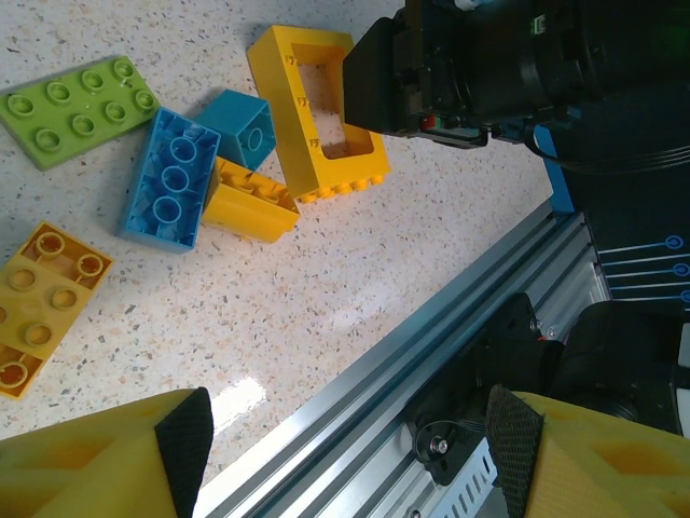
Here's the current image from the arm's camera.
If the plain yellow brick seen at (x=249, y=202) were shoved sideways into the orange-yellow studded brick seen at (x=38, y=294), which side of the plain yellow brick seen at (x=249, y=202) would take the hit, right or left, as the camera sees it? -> Left
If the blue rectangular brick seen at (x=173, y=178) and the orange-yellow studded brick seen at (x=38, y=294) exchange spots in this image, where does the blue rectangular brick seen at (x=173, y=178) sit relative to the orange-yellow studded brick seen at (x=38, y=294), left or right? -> Left
